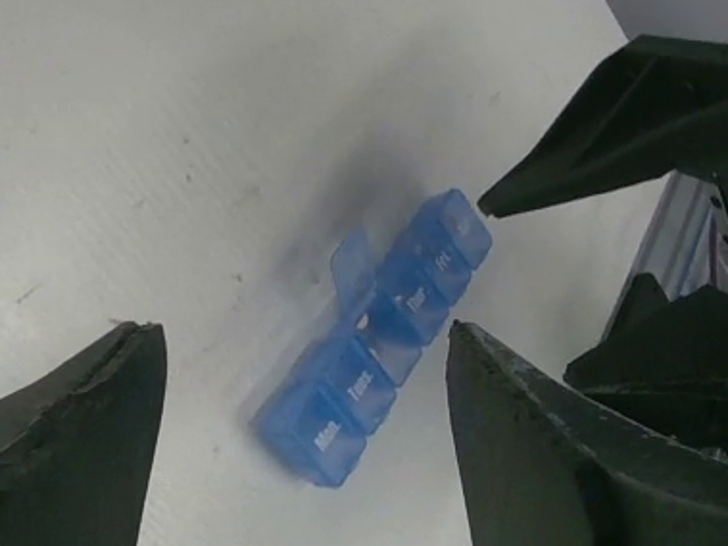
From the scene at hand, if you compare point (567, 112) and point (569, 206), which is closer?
point (567, 112)

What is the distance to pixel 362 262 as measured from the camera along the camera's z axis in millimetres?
356

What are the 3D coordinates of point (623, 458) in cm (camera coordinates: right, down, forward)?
(2.8, 2.0, 8.3)

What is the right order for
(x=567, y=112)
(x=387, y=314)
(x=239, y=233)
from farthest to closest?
(x=387, y=314) → (x=239, y=233) → (x=567, y=112)

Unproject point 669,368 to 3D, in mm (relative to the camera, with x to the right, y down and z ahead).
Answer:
(120, 37, 309)

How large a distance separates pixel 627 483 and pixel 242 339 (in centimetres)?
25.7

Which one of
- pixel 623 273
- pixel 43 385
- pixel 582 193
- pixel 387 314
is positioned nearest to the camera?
pixel 43 385

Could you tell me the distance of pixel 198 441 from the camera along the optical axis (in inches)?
11.66

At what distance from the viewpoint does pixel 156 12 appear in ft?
1.045

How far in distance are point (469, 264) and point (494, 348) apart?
272 millimetres

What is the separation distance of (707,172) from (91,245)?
232mm

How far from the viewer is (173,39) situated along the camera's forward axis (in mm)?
322

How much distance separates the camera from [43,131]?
27.4 cm

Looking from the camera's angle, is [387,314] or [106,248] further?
[387,314]

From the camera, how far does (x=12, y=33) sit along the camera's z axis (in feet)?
0.892

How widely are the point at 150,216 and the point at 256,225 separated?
0.172ft

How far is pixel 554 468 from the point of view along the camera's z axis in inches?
3.34

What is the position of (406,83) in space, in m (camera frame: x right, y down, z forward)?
(0.023, -0.106, 0.423)

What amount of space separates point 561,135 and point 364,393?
0.134 metres

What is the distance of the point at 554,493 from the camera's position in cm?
8.5

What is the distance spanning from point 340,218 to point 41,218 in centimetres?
14.9

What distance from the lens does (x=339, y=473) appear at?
1.021ft

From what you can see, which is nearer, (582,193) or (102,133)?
(582,193)
